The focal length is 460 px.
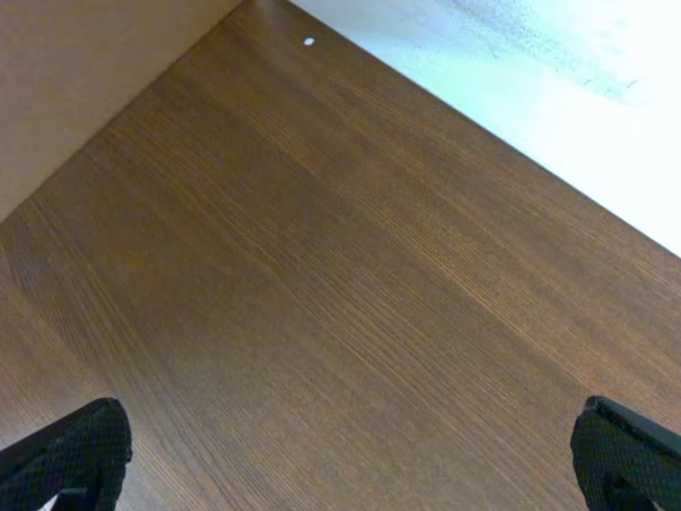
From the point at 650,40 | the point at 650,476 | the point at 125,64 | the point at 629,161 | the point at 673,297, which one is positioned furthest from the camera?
the point at 125,64

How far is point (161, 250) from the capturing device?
465 mm

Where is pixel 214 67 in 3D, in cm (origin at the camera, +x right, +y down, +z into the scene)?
(-14.2, -21.4, 52.9)

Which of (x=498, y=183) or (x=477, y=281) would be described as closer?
(x=477, y=281)

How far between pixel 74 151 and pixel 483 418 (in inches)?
19.60

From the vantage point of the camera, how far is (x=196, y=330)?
43.5cm

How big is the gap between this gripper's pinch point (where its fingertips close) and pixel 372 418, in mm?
316

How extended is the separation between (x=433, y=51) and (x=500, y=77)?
0.074m

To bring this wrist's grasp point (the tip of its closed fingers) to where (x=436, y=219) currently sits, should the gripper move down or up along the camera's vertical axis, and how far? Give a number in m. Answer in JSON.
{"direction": "up", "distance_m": 0.069}

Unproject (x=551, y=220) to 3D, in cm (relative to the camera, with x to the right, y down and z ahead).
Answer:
(20.0, -3.3, 42.8)

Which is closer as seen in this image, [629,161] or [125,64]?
[629,161]

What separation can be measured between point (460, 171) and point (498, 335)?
6.51 inches

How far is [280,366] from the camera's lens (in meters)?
0.415

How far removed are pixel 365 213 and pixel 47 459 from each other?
39.3 centimetres

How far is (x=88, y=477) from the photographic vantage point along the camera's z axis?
0.083m

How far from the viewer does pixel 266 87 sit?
0.513 meters

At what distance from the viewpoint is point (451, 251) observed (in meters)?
0.429

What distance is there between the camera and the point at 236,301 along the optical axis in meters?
0.439

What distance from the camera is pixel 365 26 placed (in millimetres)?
480

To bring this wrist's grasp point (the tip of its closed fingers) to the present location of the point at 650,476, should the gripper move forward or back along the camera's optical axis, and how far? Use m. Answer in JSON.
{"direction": "back", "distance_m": 0.025}

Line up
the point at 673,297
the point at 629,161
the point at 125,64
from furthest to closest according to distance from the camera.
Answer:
the point at 125,64
the point at 673,297
the point at 629,161

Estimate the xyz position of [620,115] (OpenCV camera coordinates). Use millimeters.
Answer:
(208, -104, 330)

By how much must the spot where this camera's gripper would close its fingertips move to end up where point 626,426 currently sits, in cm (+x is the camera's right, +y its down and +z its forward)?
(4.6, -0.4, -1.8)

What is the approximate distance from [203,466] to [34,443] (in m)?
0.363

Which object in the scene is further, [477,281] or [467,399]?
[477,281]

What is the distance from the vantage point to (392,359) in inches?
15.96

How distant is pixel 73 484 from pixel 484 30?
1.289 ft
